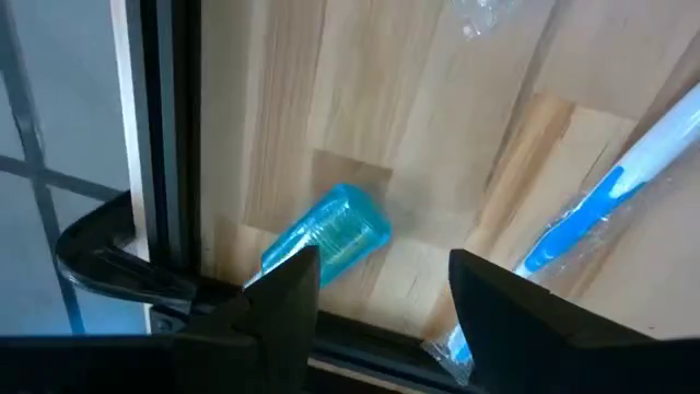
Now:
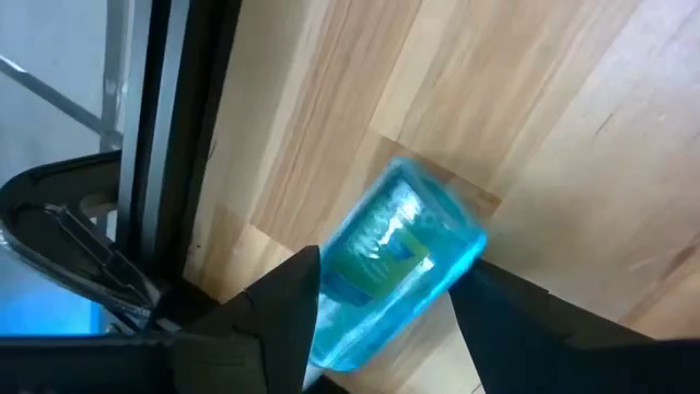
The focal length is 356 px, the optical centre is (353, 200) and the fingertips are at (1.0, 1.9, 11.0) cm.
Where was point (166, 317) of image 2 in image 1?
[201, 303]
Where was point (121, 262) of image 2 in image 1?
[161, 272]
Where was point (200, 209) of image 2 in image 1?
[203, 223]
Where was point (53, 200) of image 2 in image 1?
[95, 246]
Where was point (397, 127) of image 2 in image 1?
[322, 142]
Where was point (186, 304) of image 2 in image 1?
[214, 291]
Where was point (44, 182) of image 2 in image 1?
[80, 233]
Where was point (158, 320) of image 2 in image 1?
[195, 306]
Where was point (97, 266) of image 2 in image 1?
[140, 281]
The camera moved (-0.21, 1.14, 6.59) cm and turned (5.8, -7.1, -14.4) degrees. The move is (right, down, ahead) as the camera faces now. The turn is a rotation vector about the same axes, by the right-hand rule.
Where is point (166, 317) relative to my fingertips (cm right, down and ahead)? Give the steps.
Same point in image 1: (201, 303)
Lens distortion: small
With the camera's turn undone = (201, 303) rotated by (-5.8, 7.1, 14.4) degrees = (222, 301)
Parallax in x = 222 - 166 = 56 px
Pixels from centre = 222 - 353 = -131 px
Depth = (focal length · move right - pixels from centre · move ahead) / parallax = (356 · (-0.21) - (-131) · 6.59) / 56 = (-74.76 - (-863.29)) / 56 = 788.53 / 56 = 14.1 cm
Right of the camera = (x - centre x) · depth / focal length = (166 - 353) · 14.1 / 356 = -7.4 cm
Down from the camera = (y - centre y) · depth / focal length = (317 - 200) · 14.1 / 356 = 4.6 cm
Offset = (right, down, depth) - fingertips = (-7.4, 4.6, 14.1) - (1.0, 1.9, 11.0) = (-8.4, 2.7, 3.1) cm
Is that point where the fingertips would close? no
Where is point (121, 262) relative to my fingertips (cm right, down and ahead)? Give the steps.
Same point in image 1: (161, 272)
Lens distortion: small
With the camera's turn undone = (161, 272) rotated by (-5.8, 7.1, 14.4) degrees = (196, 261)
Parallax in x = 196 - 121 = 75 px
Pixels from centre = 196 - 353 = -157 px
Depth = (focal length · move right - pixels from centre · move ahead) / parallax = (356 · (-0.21) - (-157) · 6.59) / 75 = (-74.76 - (-1034.63)) / 75 = 959.87 / 75 = 12.8 cm
Right of the camera = (x - centre x) · depth / focal length = (121 - 353) · 12.8 / 356 = -8.3 cm
Down from the camera = (y - centre y) · depth / focal length = (262 - 200) · 12.8 / 356 = 2.2 cm
Offset = (right, down, depth) - fingertips = (-8.3, 2.2, 12.8) - (1.0, 1.9, 11.0) = (-9.3, 0.3, 1.8) cm
Is that point where the fingertips would close? no
